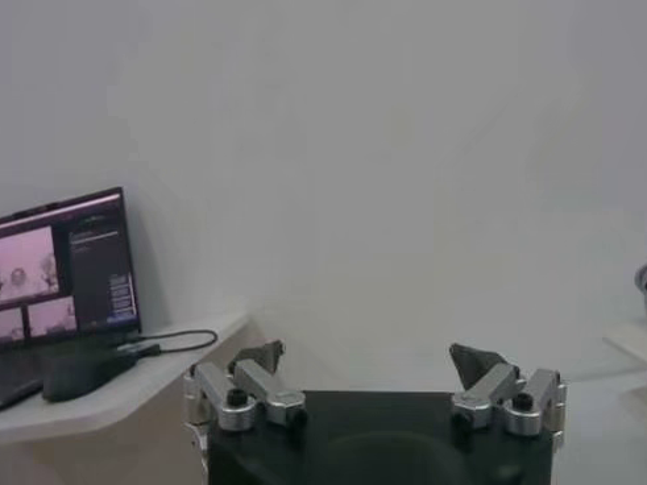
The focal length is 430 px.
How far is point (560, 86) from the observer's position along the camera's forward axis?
1.996 feet

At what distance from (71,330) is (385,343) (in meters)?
0.54

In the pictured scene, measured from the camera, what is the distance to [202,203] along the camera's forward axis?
0.75 metres

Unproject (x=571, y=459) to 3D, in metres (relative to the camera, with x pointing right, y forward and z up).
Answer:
(0.285, 0.476, -0.250)

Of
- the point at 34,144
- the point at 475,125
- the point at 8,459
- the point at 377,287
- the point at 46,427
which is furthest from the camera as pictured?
the point at 8,459

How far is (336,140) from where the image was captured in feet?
2.27

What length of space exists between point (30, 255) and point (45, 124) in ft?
0.78

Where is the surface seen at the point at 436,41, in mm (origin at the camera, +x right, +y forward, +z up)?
(172, 644, 303)

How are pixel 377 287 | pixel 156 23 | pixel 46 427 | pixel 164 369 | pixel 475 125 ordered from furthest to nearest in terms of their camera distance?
pixel 156 23 → pixel 377 287 → pixel 475 125 → pixel 164 369 → pixel 46 427

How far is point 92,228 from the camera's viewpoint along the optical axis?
77.7cm

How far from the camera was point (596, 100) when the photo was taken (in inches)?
23.57

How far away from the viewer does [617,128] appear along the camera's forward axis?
0.59 metres

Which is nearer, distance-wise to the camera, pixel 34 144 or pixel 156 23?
pixel 156 23

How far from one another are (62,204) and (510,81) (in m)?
0.78

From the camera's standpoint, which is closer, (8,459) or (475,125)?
(475,125)

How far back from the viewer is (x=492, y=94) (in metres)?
0.63

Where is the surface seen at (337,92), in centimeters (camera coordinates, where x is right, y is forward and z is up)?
(2.4, 68.5, 23.6)

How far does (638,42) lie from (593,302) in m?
0.38

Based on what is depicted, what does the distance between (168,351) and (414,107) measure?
496 mm

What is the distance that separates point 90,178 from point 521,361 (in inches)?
31.35

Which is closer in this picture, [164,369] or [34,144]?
[164,369]

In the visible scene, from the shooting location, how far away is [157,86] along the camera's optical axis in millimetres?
755

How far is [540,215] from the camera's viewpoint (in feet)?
2.06
